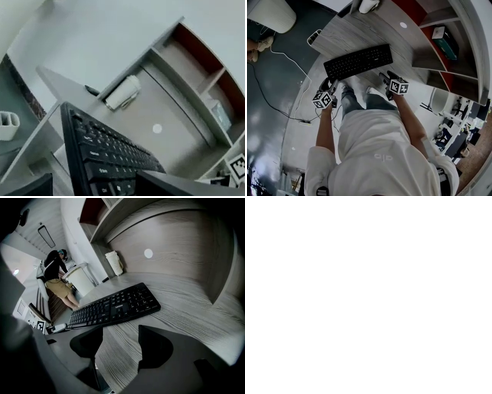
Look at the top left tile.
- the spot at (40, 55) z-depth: 70.7 centimetres
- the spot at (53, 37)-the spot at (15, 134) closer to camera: the spot at (15, 134)
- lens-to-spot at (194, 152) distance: 57.5 centimetres
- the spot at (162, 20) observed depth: 66.8 centimetres
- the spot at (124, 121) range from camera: 62.1 centimetres
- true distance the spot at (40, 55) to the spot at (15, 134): 59.0 centimetres
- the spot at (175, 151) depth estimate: 58.6 centimetres
